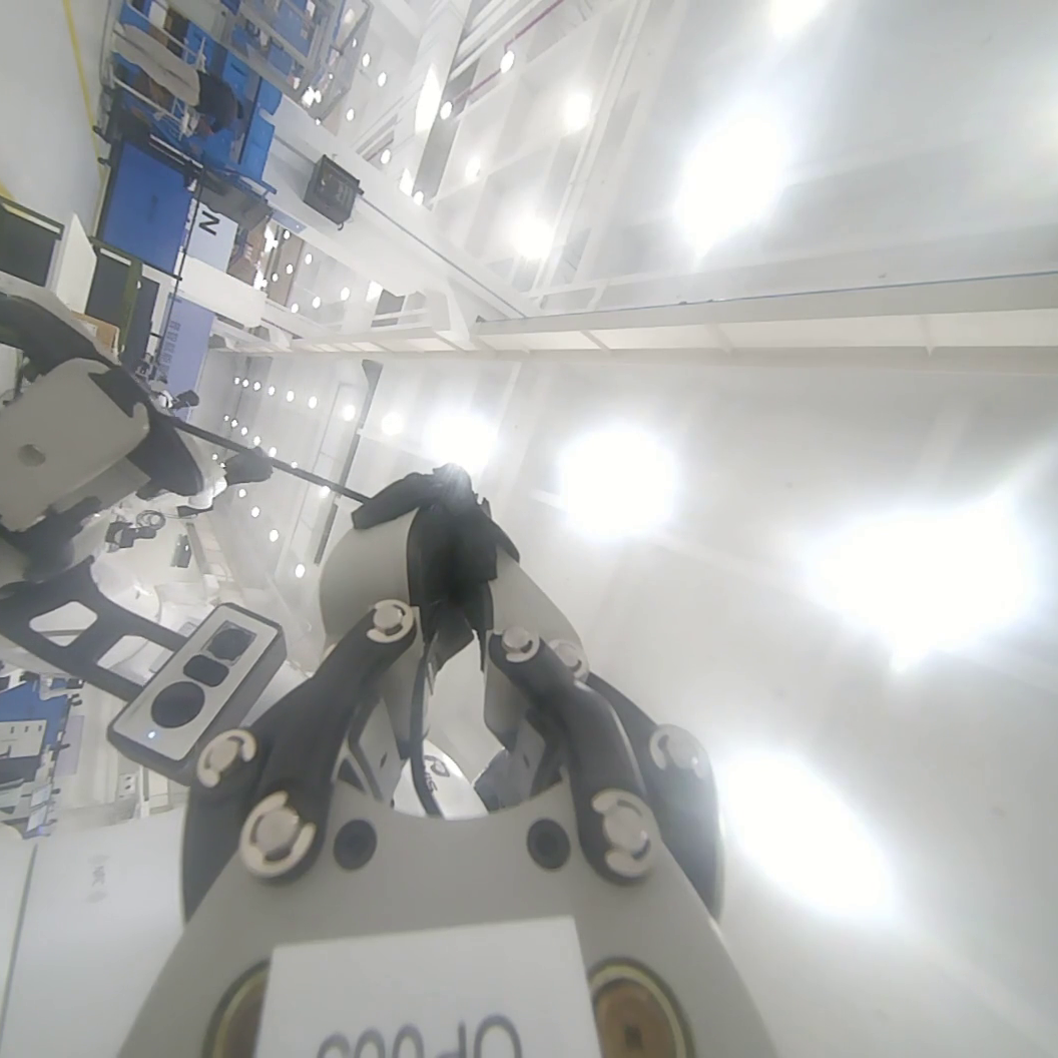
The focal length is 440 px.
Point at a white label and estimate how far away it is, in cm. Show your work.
Location: (503, 990)
Edge pixels: (268, 987), (587, 987)
Apparent size = 587 − 268 = 319 px
True size ≈ 3.4 cm
Depth = focal length × true size ÷ apparent size = 440 × 3.4 ÷ 319 = 4.7 cm
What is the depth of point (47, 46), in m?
2.352
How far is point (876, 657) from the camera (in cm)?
181.4
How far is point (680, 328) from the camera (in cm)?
217.6
